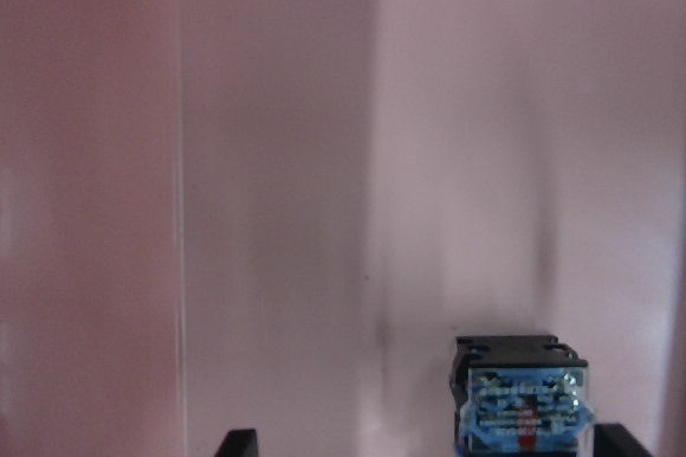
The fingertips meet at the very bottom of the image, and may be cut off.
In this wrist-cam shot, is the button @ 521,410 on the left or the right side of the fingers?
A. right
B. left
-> A.
